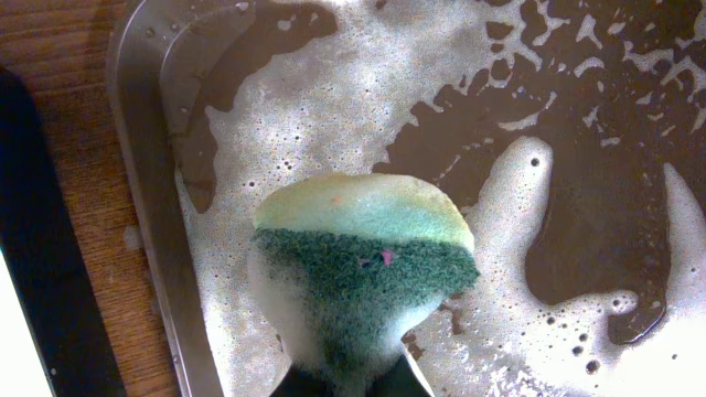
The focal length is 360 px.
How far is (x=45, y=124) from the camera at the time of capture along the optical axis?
15.0cm

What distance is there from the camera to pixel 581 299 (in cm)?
17.8

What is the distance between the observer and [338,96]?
15.8 centimetres

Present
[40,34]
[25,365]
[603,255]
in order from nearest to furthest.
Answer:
[25,365]
[40,34]
[603,255]

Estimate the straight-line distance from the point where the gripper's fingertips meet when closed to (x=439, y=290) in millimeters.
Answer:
30

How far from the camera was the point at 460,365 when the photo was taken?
0.578 feet

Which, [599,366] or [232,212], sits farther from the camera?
[599,366]

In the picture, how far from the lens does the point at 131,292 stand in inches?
6.31

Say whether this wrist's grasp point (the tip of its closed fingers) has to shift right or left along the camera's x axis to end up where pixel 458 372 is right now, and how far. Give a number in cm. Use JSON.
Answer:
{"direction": "right", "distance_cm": 5.3}

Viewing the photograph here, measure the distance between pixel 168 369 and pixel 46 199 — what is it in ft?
0.298

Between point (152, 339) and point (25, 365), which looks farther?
point (152, 339)

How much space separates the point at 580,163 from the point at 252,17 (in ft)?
0.540

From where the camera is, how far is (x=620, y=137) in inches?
6.70

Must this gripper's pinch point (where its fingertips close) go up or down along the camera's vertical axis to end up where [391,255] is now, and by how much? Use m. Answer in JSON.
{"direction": "up", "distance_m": 0.022}

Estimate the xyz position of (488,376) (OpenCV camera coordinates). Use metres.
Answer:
(0.067, 0.089, 0.178)

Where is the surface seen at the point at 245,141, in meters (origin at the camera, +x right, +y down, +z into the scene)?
(-0.048, -0.025, 0.157)

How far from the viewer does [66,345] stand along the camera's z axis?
134 mm

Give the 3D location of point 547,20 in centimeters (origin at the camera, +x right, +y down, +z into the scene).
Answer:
(8.8, -8.2, 16.1)

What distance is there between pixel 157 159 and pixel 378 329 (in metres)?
0.128

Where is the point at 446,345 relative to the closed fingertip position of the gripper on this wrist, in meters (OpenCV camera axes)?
(0.046, 0.038, 0.079)

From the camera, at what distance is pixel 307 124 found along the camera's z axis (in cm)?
15.8

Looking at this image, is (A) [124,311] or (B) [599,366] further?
(B) [599,366]

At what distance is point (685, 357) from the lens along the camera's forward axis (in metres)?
0.186

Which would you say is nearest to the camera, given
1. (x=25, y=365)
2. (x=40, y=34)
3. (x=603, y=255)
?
(x=25, y=365)

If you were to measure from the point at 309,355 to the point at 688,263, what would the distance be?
21.0 cm

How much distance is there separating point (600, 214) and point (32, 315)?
23.9 cm

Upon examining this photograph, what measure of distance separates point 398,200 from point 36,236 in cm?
14.0
